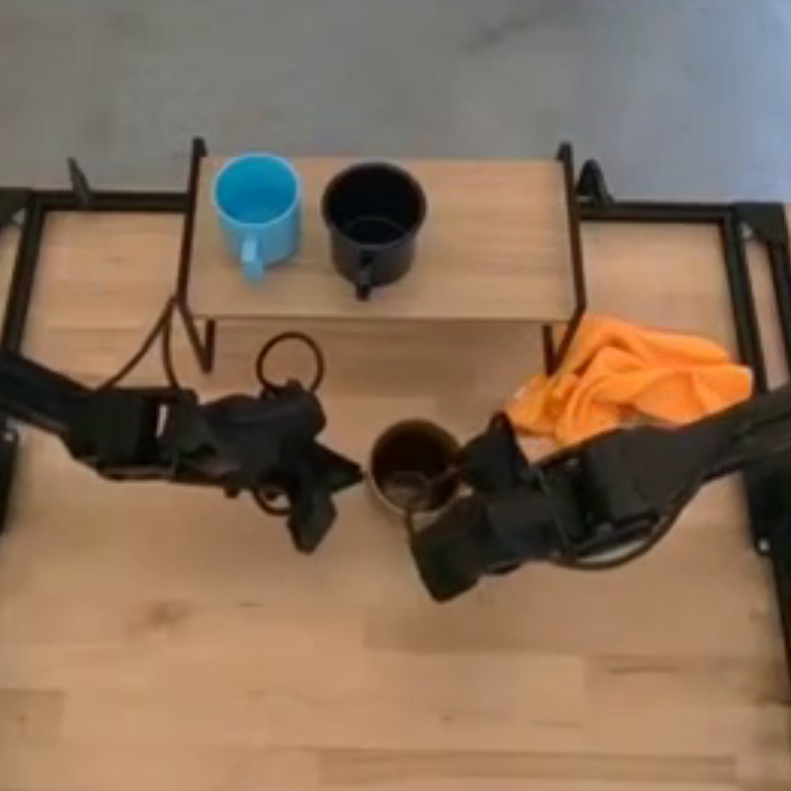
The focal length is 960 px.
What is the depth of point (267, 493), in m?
0.92
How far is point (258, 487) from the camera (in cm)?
90.3
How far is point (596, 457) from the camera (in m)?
0.71
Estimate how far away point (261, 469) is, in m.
0.89
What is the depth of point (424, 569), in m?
0.83
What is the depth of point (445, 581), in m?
0.81
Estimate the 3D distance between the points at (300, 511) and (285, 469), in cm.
5.0
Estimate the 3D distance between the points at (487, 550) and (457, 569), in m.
0.11
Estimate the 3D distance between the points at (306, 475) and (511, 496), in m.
0.23
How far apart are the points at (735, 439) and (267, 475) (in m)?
0.42
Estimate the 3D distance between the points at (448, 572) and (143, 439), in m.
0.28
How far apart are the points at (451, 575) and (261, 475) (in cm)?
20.1
